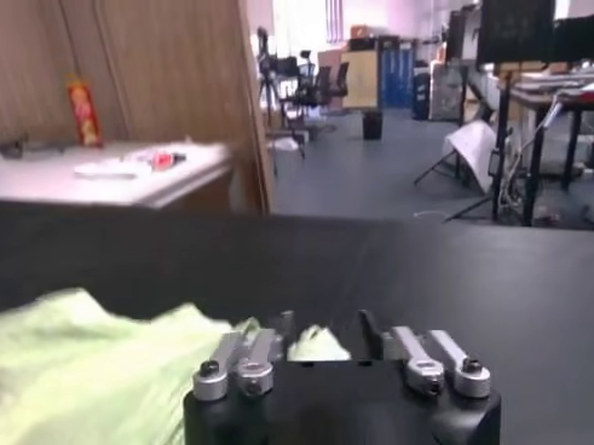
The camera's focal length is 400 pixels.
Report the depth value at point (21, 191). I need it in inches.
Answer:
34.7 in
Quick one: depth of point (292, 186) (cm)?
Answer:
347.8 cm
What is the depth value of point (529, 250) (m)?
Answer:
0.436 m
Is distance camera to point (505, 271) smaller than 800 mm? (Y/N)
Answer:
Y
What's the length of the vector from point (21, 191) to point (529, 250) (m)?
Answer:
0.977 m
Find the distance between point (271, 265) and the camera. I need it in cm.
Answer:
46.0 cm
